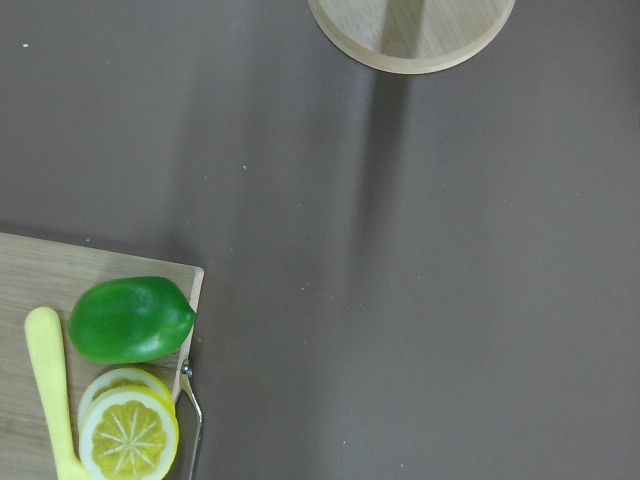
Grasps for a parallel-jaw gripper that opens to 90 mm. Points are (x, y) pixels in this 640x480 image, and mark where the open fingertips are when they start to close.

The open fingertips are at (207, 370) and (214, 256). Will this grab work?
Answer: No

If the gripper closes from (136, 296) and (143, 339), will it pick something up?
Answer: No

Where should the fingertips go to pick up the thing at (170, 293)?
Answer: [[141, 260], [144, 375]]

